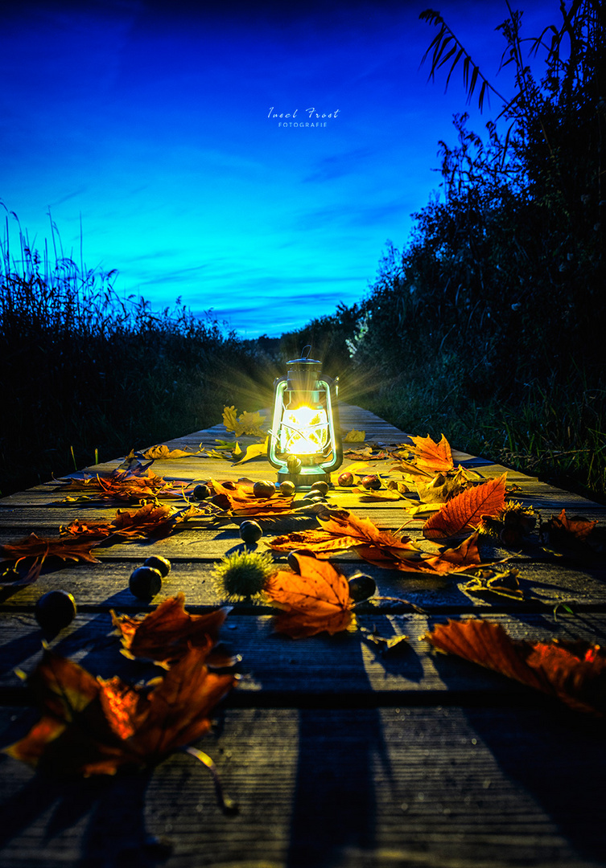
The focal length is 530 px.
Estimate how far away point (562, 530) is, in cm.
61.0
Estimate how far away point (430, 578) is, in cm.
54.3
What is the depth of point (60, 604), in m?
0.436
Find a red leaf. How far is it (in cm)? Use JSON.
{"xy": [169, 631], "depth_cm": 41.0}
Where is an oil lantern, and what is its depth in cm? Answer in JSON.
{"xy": [305, 424], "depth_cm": 92.6}
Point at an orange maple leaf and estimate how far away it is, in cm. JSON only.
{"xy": [346, 538], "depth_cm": 60.2}
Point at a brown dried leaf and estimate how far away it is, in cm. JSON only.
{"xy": [311, 599], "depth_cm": 44.7}
